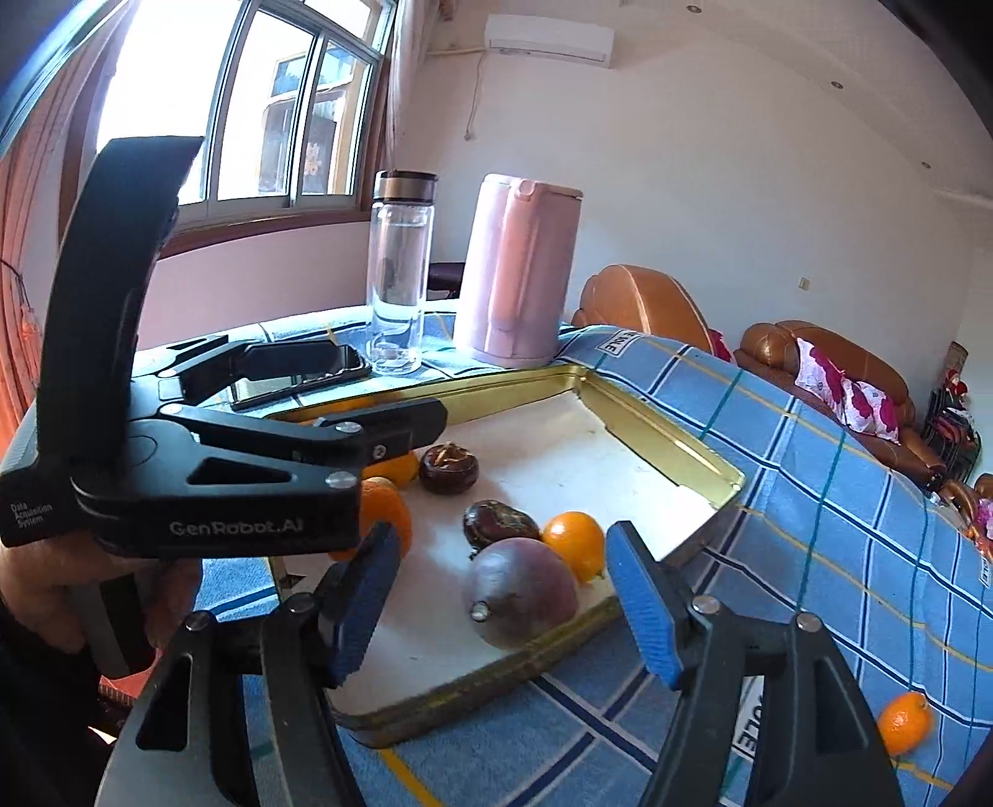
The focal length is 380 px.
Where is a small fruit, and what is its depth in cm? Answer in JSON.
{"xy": [450, 469], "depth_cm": 23.6}
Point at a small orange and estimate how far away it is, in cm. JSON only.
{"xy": [574, 533], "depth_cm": 18.8}
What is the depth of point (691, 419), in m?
0.377
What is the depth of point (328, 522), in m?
0.081
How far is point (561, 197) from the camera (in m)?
0.354
